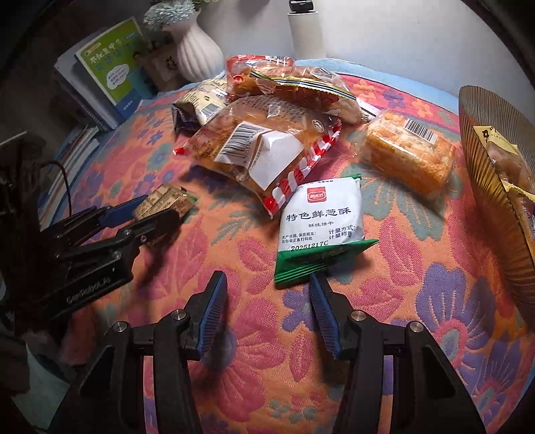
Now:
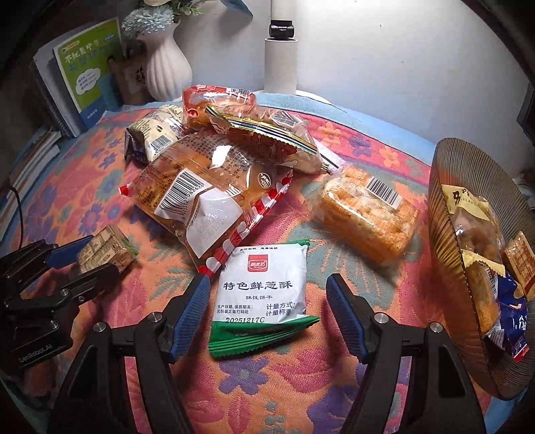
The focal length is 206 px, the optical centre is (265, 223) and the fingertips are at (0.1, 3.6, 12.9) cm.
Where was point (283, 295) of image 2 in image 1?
[343, 220]
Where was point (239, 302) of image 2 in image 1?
[302, 231]
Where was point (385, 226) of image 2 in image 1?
[426, 157]
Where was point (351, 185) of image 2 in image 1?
[391, 125]
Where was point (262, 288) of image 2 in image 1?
[323, 216]
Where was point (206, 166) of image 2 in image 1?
[264, 116]
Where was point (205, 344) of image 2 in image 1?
[269, 278]
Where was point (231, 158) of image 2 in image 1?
[286, 109]
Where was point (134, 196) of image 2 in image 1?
[190, 154]
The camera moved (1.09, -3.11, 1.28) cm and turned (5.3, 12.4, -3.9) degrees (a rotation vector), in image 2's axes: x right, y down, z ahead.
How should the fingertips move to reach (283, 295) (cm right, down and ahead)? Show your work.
Match in image 1: (343, 220)
Lens distortion: small
Without the rotation = (343, 220) rotated by (-5.3, -12.4, 3.9) degrees = (295, 242)
Shift in y = 242 - 295 = -53 px
Pixels from centre = 242 - 223 = 19 px
Depth = (focal length * move down - pixels from centre * move ahead) / shift = (206 * (-3.11) - 19 * 1.28) / (-53) = (-640.66 - 24.32) / (-53) = -664.98 / (-53) = 12.5 cm
Right of the camera ~ 1.2 cm
Down from the camera ~ 4.6 cm
From the fingertips = (right, down, depth) - fingertips = (1.2, 4.6, 12.5) - (0.1, 3.6, 12.9) = (1.1, 1.0, -0.4) cm
If I closed now, would that point be between the fingertips? yes
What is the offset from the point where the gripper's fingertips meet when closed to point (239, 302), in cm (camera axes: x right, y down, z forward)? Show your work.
Match in image 1: (302, 231)
Lens distortion: too large to triangulate
Depth ~ 11.6 cm
Right of the camera ~ -1.6 cm
Down from the camera ~ 4.8 cm
From the fingertips = (right, down, depth) - fingertips = (-1.6, 4.8, 11.6) - (0.1, 3.6, 12.9) = (-1.7, 1.2, -1.3) cm
If I closed now, would that point be between the fingertips? yes
